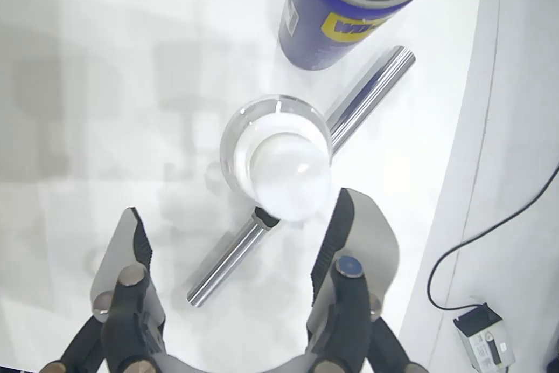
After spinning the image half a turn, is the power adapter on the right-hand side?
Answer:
no
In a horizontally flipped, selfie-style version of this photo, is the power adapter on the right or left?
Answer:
left
